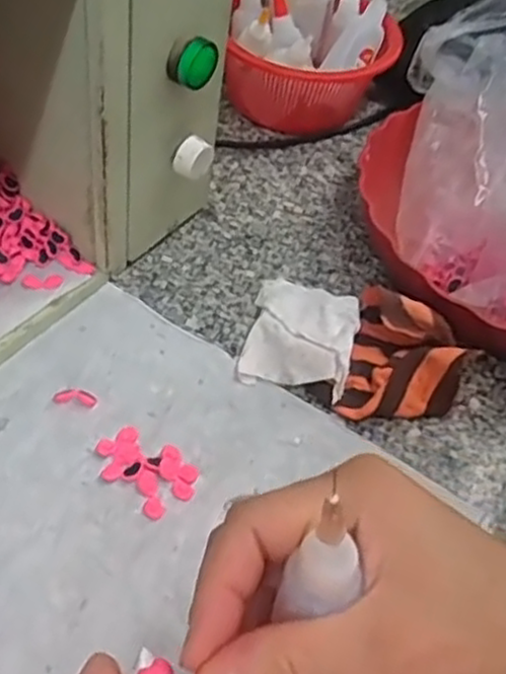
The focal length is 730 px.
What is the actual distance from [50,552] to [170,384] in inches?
4.70

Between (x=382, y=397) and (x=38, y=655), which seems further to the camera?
(x=382, y=397)

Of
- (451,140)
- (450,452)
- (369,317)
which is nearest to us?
(450,452)

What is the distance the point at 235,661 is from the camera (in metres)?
0.205

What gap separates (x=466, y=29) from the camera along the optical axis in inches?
22.30

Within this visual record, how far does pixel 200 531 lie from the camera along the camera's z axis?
37.9 centimetres

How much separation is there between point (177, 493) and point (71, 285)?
149 mm

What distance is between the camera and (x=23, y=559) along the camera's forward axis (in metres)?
0.355

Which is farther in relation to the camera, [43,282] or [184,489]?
[43,282]

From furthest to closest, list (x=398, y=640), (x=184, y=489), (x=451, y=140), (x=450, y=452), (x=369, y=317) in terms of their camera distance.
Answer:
(x=451, y=140) → (x=369, y=317) → (x=450, y=452) → (x=184, y=489) → (x=398, y=640)

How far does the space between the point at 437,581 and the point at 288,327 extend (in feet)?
0.829

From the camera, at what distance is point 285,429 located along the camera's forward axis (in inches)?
16.74

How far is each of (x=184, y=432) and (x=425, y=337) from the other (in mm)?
153

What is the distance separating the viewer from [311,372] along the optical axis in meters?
0.433

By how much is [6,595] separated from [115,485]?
75mm

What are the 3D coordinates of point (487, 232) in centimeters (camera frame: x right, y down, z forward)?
(15.2, -7.0, 49.5)

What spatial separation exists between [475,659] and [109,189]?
30.1 centimetres

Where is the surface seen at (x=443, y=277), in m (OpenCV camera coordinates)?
(0.126, -0.041, 0.501)

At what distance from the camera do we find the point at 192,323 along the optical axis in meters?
0.466

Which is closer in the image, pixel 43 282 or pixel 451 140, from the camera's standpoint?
pixel 43 282

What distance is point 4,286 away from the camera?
432 millimetres

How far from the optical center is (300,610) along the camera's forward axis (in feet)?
0.696

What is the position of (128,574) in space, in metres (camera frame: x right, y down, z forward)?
(-0.061, 0.115, 0.360)
